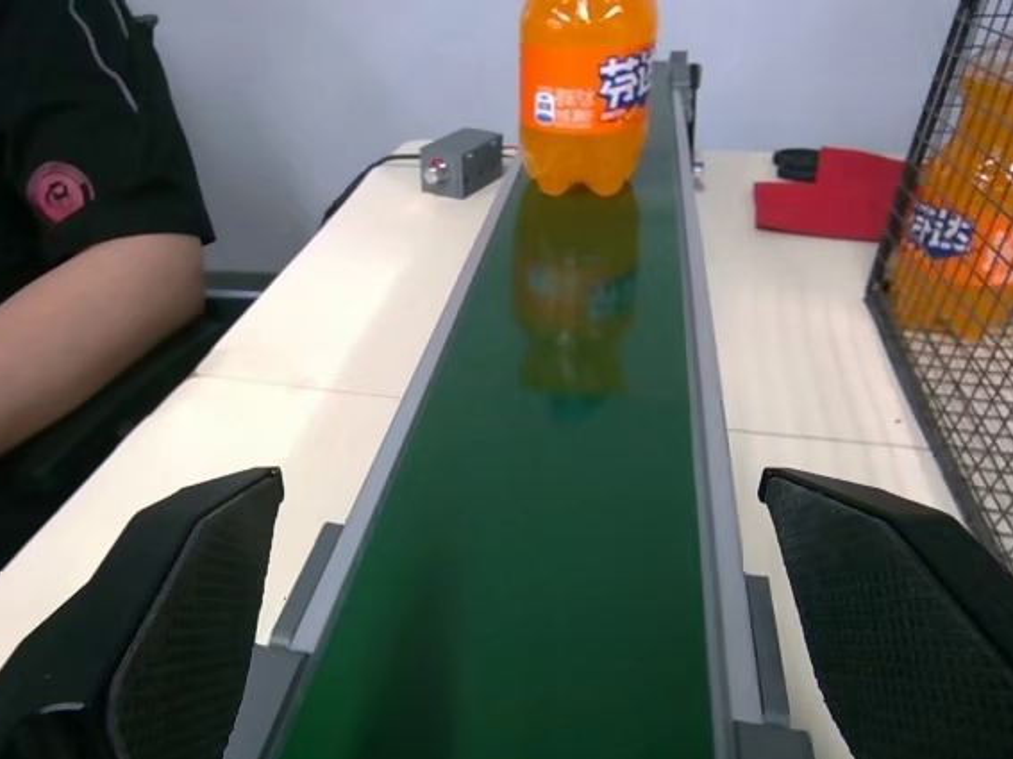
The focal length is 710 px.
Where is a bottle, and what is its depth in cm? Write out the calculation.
Position in the image: (586, 91)
Endpoints: (520, 99), (647, 99)
Size in pixels = 647 - 520 = 127 px
Actual size ~ 5.8 cm
Depth = focal length * actual size / size in pixels = 710 * 5.8 / 127 = 32.4 cm
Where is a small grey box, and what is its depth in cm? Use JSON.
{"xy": [461, 161], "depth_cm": 52.6}
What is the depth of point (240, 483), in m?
0.091
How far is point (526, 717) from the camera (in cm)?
13.3
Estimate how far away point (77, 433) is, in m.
0.440
